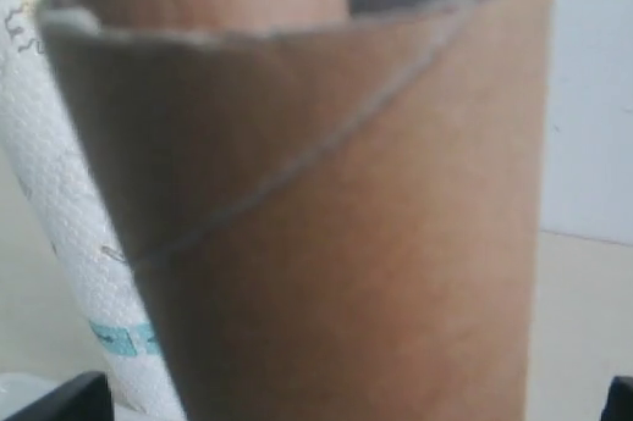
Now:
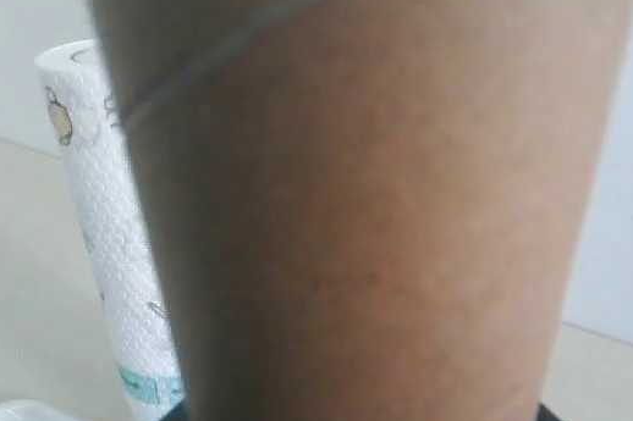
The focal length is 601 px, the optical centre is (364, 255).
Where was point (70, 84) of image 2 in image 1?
out of view
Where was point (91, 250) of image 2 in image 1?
[30, 198]
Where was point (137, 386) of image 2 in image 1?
[110, 339]
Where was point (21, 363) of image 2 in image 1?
[3, 338]
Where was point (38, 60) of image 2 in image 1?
out of view
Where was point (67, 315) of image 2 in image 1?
[46, 286]
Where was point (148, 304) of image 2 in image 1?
[101, 248]
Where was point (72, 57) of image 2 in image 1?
out of view
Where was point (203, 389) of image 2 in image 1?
on the gripper
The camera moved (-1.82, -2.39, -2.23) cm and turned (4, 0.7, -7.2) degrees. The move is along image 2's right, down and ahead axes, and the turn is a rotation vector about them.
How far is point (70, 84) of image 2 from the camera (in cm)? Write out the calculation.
Same point in image 1: out of view, so can't triangulate
Depth by eye ~ 25.9 cm
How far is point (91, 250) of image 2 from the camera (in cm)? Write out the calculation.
Same point in image 1: (30, 198)
Lens distortion: small
With the camera's turn undone = (30, 198) rotated by (-4, -0.7, 7.2) degrees = (30, 198)
Parallax in x = 30 - 91 = -61 px
Pixels from centre = 30 - 364 = -334 px
Depth = (focal length * move right - pixels from centre * move ahead) / parallax = (601 * (-1.82) - (-334) * (-2.23)) / (-61) = (-1093.82 - 744.82) / (-61) = -1838.64 / (-61) = 30.1 cm
